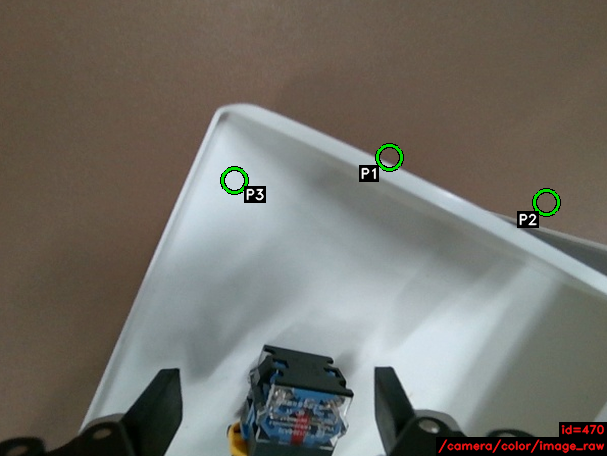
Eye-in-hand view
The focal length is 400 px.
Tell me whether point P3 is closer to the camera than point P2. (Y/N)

Y

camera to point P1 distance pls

0.243 m

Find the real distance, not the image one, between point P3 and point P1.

0.127 m

